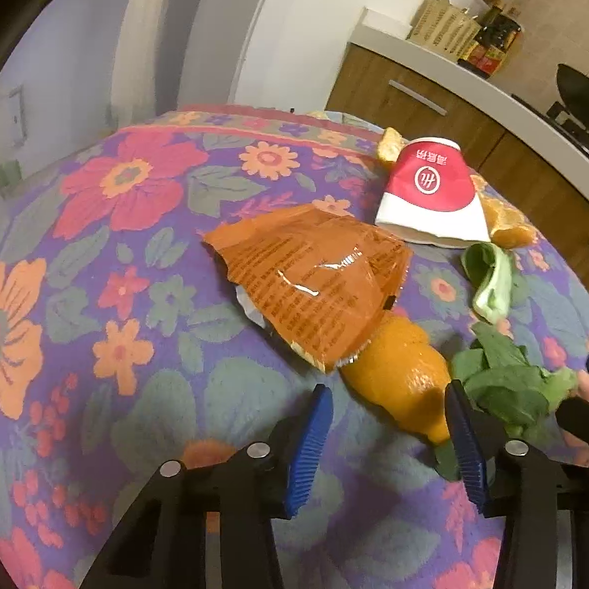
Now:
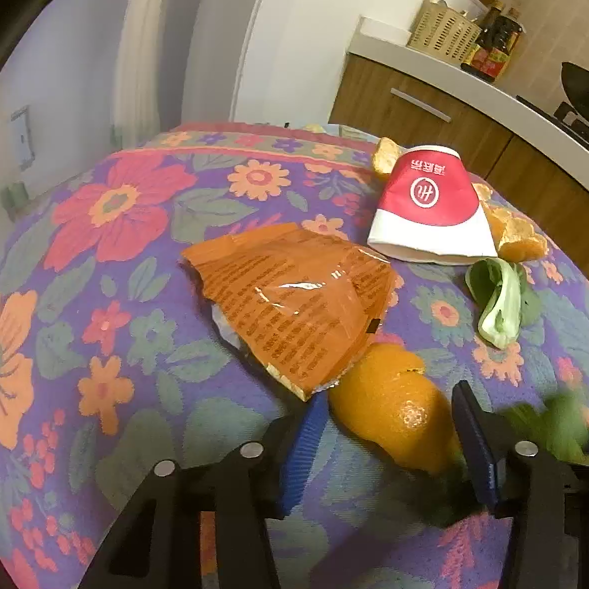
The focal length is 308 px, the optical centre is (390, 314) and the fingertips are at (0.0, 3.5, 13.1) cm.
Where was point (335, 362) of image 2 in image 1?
[354, 337]
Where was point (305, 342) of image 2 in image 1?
[326, 320]
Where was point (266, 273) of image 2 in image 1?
[288, 256]
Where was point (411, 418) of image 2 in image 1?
[415, 384]
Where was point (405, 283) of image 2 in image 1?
[410, 262]
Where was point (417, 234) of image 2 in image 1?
[420, 218]
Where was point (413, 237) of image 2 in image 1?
[416, 220]
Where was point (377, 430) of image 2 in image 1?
[385, 395]
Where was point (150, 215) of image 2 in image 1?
[163, 188]
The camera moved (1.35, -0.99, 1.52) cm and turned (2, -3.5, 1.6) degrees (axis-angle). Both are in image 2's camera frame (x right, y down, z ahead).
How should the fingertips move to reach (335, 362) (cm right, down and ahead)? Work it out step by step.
Match in image 1: (354, 337)
Lens distortion: small
Corrected for the turn = (354, 337) rotated by (-2, 3.5, -1.6) degrees = (374, 348)
Disparity in x = 374 - 335 = 39 px
Pixels from centre = 374 - 390 = -16 px
Depth = (focal length · move right - pixels from centre · move ahead) / disparity = (308 · 1.35 - (-16) · 1.52) / 39 = (415.8 - (-24.32)) / 39 = 440.12 / 39 = 11.3 cm
Right of the camera = (x - centre x) · depth / focal length = (335 - 390) · 11.3 / 308 = -2.0 cm
Down from the camera = (y - centre y) · depth / focal length = (362 - 314) · 11.3 / 308 = 1.8 cm
Offset = (right, down, depth) - fingertips = (-2.0, 1.8, 11.3) - (0.0, 3.5, 13.1) = (-2.0, -1.7, -1.8) cm
Is that point where the fingertips would close? no
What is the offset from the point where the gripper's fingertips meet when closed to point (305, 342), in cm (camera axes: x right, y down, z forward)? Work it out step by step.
Match in image 1: (326, 320)
Lens distortion: small
Corrected for the turn = (326, 320) rotated by (-2, 3.5, -1.6) degrees = (346, 332)
Disparity in x = 346 - 305 = 41 px
Pixels from centre = 346 - 390 = -44 px
Depth = (focal length · move right - pixels from centre · move ahead) / disparity = (308 · 1.35 - (-44) · 1.52) / 41 = (415.8 - (-66.88)) / 41 = 482.68 / 41 = 11.8 cm
Right of the camera = (x - centre x) · depth / focal length = (305 - 390) · 11.8 / 308 = -3.3 cm
Down from the camera = (y - centre y) · depth / focal length = (342 - 314) · 11.8 / 308 = 1.1 cm
Offset = (right, down, depth) - fingertips = (-3.3, 1.1, 11.8) - (0.0, 3.5, 13.1) = (-3.3, -2.4, -1.3) cm
Is that point where the fingertips would close? no
